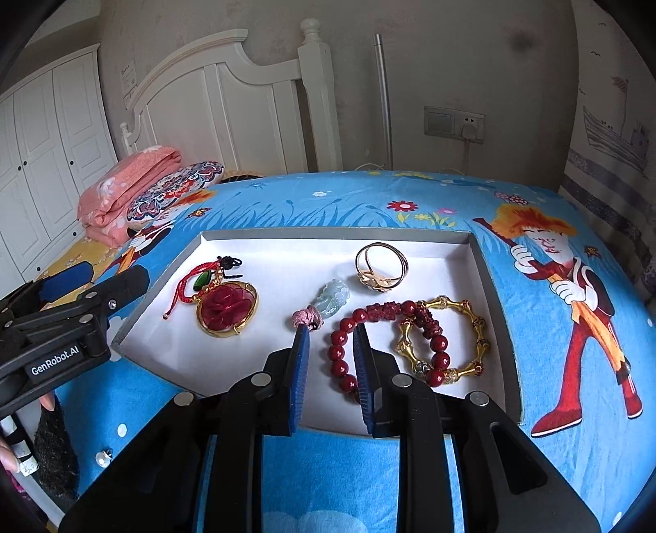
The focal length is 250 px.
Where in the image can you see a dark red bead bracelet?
(335, 353)

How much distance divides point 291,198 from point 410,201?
0.581 feet

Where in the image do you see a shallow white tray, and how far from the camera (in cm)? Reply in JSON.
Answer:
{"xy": [263, 263], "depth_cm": 24.7}

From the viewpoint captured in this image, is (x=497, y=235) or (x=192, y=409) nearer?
(x=192, y=409)

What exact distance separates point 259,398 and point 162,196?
0.749 meters

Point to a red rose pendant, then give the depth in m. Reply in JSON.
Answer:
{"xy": [226, 306], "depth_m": 0.187}

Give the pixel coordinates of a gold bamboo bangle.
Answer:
(476,328)

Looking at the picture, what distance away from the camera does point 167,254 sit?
305 mm

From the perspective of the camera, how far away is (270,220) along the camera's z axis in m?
0.332

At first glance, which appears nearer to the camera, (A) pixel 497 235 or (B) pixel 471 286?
(B) pixel 471 286

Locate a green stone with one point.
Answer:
(201, 282)

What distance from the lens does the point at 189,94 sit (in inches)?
29.78

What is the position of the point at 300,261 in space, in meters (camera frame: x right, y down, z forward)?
(-0.029, -0.010, 0.243)

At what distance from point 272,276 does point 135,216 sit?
2.186 ft

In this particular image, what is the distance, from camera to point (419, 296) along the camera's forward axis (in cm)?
19.4

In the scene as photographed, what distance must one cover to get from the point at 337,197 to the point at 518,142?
1.936 ft

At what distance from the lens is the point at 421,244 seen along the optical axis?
0.722 feet

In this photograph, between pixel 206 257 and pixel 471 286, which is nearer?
pixel 471 286

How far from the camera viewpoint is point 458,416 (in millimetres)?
63

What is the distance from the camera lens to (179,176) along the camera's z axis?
719 mm

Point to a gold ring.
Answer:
[381,267]

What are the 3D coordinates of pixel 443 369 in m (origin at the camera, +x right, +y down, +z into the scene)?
(0.069, 0.059, 0.134)

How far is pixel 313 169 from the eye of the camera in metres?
0.810
